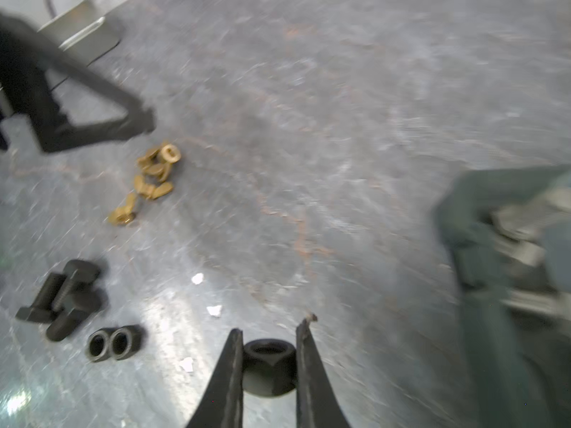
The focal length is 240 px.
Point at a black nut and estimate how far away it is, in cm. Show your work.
Position in the image: (125, 337)
Edge pixels: (109, 342), (140, 342)
Apparent size = 140 − 109 = 31 px
Actual size ≈ 2.5 cm
Depth = focal length × actual size / apparent size = 240 × 2.5 / 31 = 19.4 cm
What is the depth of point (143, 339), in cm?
20.1
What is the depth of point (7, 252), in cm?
26.2
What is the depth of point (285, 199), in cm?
22.3
